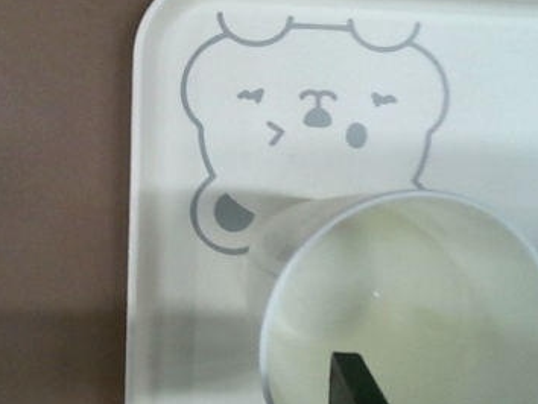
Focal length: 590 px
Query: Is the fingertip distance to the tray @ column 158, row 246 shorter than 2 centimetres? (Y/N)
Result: N
